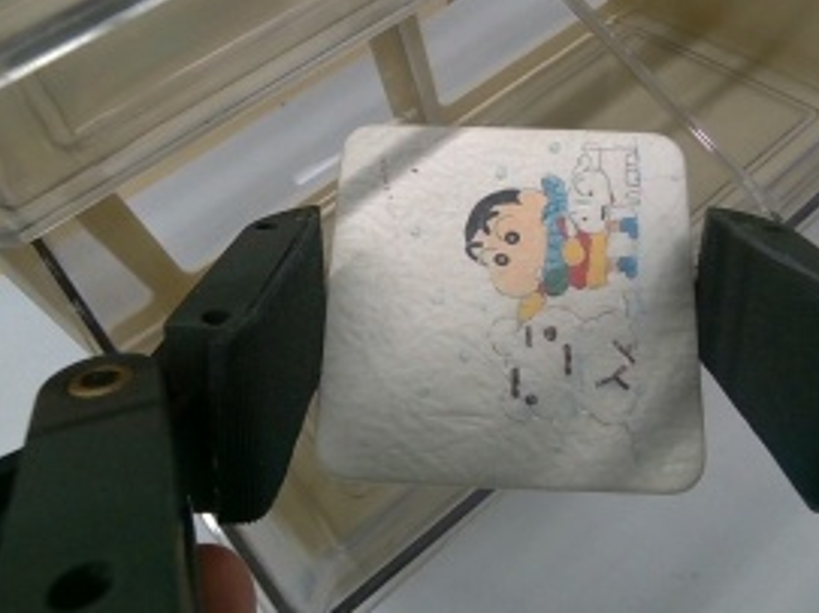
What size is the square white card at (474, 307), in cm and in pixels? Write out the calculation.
Physical span ≈ 5.0 cm
Opposite edges: (327, 303), (693, 314)
Span in the image = √((693 - 327)² + (314 - 303)²) = 366 px
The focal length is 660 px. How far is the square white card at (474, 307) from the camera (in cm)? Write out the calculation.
Depth = focal length · physical span / span in the image = 660 · 5.0 / 366 = 9.0 cm
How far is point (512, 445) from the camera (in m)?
0.085
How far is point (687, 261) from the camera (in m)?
0.092
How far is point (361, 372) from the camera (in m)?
0.088
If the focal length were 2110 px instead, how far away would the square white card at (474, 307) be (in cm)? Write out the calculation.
Depth = focal length · physical span / span in the image = 2110 · 5.0 / 366 = 28.8 cm
